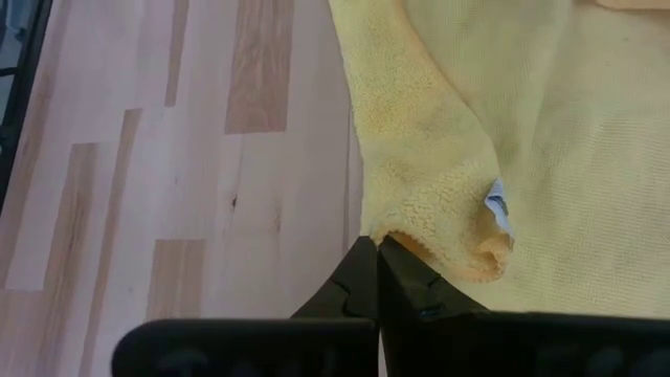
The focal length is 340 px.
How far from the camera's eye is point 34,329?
234 mm

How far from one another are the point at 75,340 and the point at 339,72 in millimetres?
254

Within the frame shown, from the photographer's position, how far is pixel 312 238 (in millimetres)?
210

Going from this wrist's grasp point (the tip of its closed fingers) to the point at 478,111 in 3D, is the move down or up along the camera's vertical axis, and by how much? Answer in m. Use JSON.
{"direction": "up", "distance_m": 0.066}

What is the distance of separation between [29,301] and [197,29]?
9.20 inches

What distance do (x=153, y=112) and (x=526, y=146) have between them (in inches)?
10.12

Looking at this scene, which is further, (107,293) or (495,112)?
(107,293)

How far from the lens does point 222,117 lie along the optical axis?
24.3 centimetres

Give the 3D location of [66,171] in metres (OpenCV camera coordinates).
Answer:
(-0.208, -0.016, 0.260)

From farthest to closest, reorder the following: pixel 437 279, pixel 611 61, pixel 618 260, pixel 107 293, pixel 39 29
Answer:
pixel 39 29 > pixel 107 293 > pixel 611 61 > pixel 618 260 > pixel 437 279

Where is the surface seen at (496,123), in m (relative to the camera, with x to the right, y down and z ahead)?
(0.095, -0.040, 0.199)

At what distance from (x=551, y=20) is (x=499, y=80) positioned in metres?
0.052

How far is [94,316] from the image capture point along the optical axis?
8.94 inches

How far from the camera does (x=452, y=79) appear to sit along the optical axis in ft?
0.693

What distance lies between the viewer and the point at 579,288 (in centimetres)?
17.5

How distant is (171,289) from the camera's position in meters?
0.221

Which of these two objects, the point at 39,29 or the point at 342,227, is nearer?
the point at 342,227

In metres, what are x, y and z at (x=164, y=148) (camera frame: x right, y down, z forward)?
(-0.124, -0.032, 0.247)

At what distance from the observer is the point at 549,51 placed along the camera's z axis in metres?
0.205

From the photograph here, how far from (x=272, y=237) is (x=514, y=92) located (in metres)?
0.171

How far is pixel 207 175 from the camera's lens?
23.4 cm

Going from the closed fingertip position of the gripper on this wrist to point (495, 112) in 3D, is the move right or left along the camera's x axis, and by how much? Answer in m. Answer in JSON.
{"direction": "right", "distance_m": 0.084}

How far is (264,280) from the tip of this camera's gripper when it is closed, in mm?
120

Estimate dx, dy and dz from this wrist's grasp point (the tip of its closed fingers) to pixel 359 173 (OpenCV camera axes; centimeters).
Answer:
(0.4, -3.0, 10.4)

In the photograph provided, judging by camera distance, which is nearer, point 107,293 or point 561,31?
point 561,31

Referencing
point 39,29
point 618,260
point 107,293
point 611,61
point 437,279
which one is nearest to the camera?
point 437,279

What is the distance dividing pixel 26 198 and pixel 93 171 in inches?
2.40
